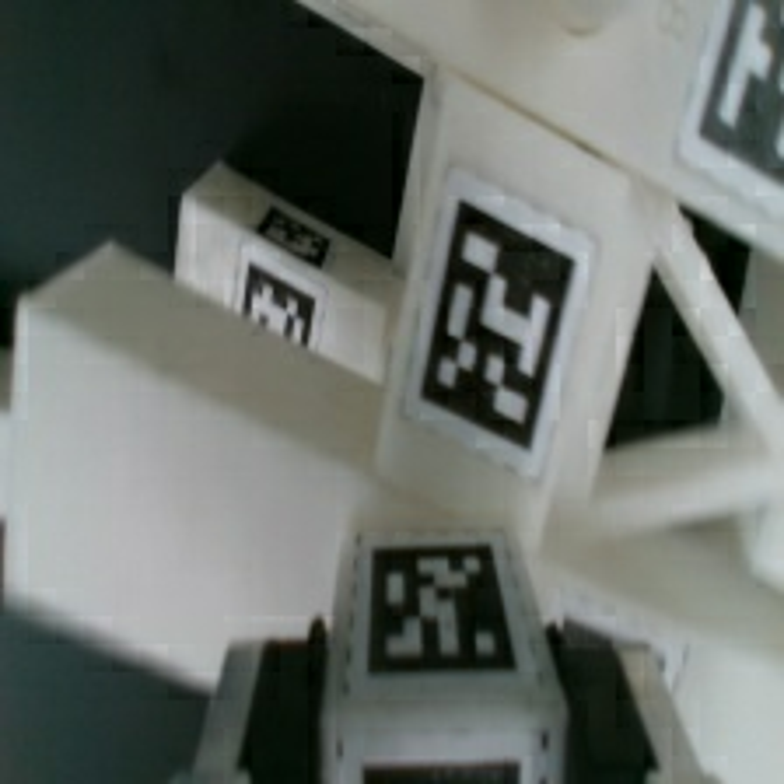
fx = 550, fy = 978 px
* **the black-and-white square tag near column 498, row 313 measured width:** 1 inch
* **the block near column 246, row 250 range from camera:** 6 inches
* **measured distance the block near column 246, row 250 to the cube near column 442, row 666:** 5 inches
